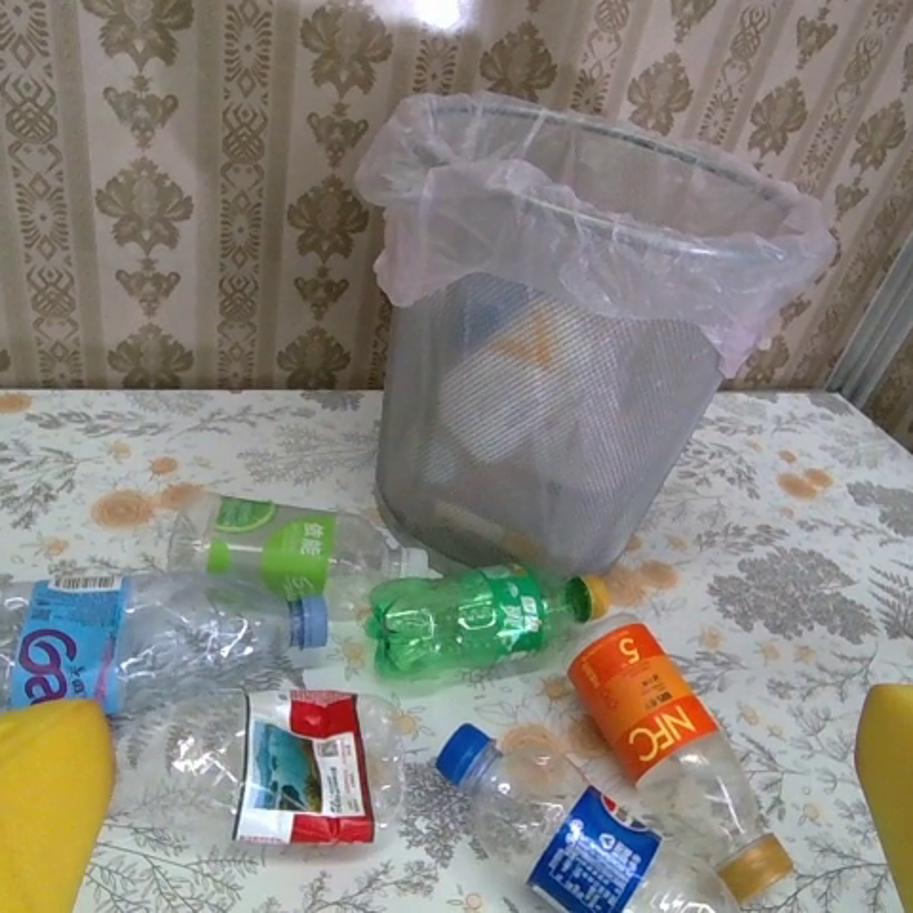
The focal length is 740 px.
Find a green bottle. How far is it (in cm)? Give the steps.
Pixel: (478, 619)
Endpoints: (370, 633), (606, 602)
Size in pixels = sqrt((606 - 370)^2 + (633 - 602)^2) = 238 px
True size: about 15.7 cm
Distance from the camera = focal length * true size / size in pixels = 740 * 15.7 / 238 = 48.8 cm
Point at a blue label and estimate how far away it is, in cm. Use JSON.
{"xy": [75, 613], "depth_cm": 39.4}
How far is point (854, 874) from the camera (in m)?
0.418
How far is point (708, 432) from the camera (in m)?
0.790
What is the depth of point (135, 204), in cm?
55.8
